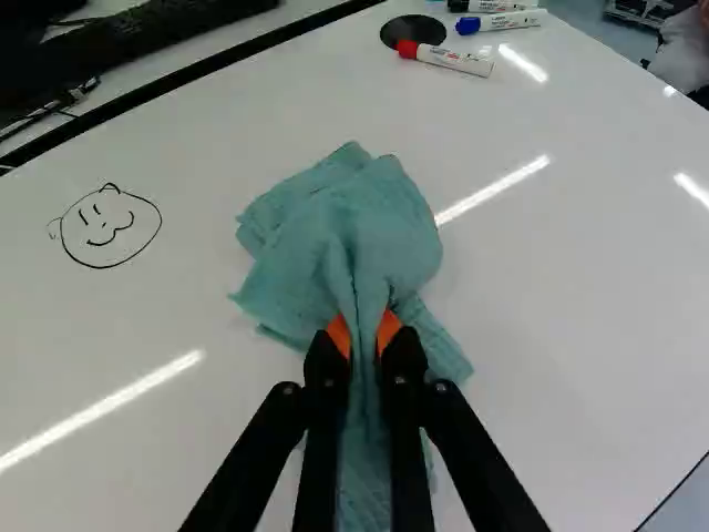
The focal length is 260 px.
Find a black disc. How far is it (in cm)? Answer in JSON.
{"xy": [419, 28], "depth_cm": 35.7}
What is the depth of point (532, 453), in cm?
17.2
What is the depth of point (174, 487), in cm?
17.3
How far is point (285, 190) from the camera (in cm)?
23.7
